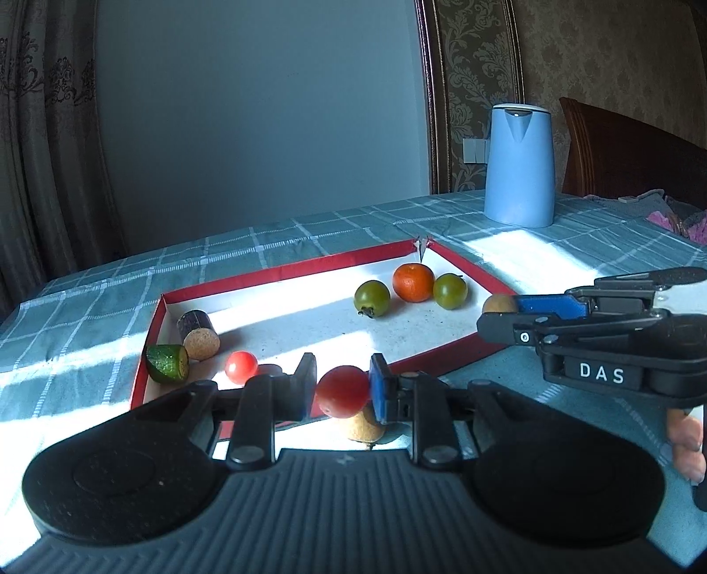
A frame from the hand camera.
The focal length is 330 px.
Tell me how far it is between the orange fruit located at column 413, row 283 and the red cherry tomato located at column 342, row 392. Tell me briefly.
Roughly 20.1cm.
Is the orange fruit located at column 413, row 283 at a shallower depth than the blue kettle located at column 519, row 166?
yes
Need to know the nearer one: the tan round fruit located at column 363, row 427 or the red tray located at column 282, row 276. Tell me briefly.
Going with the tan round fruit.
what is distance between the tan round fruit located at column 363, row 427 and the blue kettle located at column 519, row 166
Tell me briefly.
Estimated: 55.1cm.
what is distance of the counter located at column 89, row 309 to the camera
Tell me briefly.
I'd estimate 37.2cm.
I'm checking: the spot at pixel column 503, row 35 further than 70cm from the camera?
yes
